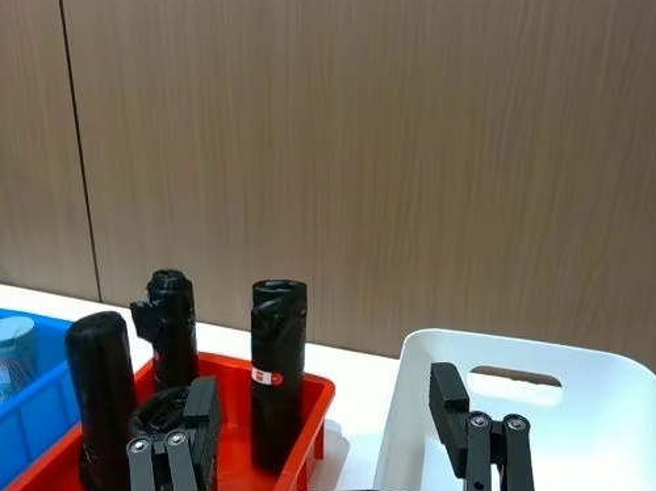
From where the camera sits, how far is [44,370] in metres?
0.544

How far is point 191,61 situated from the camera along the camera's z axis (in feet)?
1.883

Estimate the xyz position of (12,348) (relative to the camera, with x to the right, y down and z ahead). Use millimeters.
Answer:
(-302, 99, 489)

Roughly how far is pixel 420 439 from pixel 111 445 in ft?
0.887

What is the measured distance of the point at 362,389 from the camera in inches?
22.65

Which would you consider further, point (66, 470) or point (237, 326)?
point (237, 326)

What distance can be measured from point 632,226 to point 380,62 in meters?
0.291

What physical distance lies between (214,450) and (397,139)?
436mm

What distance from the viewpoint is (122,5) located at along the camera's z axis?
1.883 ft

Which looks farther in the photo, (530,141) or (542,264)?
(542,264)

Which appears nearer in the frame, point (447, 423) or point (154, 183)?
point (447, 423)

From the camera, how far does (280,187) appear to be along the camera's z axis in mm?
596

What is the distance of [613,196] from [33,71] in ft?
2.243

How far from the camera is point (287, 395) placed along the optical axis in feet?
1.419

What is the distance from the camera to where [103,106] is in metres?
0.627

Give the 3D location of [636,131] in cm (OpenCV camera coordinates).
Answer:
(27.8, -10.3, 46.7)

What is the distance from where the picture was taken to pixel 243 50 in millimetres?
551
